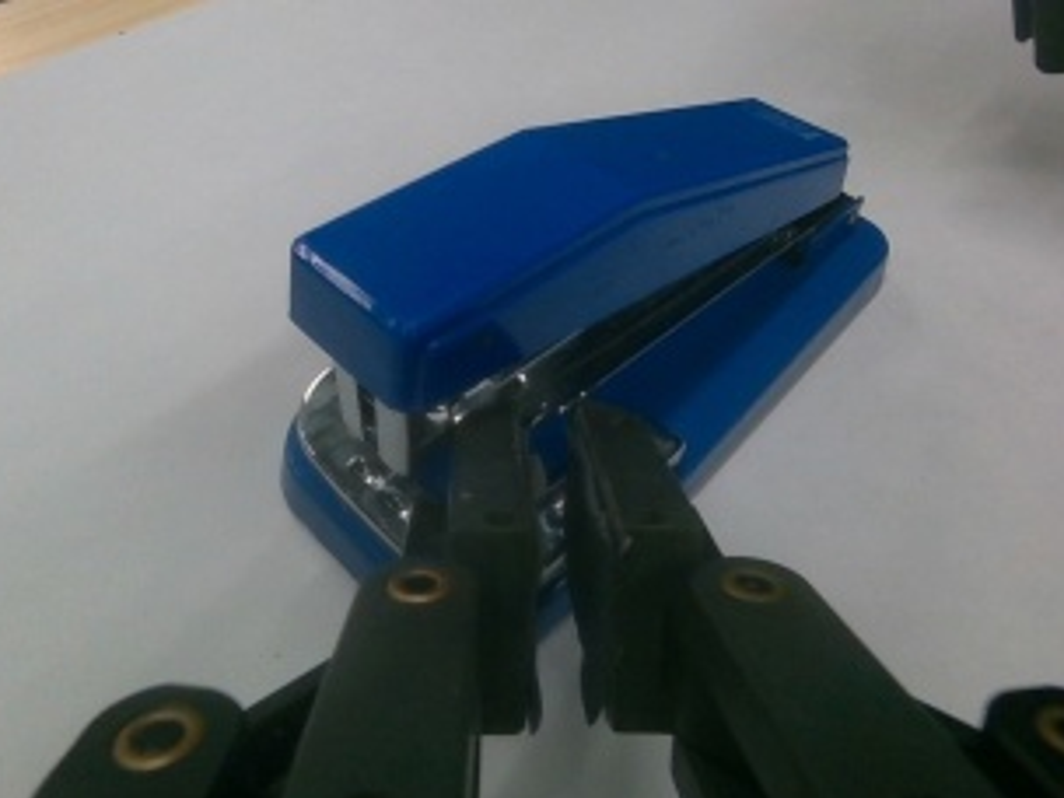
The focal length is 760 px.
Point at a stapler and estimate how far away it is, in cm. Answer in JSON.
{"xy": [631, 260], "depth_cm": 9.6}
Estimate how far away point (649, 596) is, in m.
0.07
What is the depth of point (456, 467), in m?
0.08
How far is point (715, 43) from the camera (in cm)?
23.9
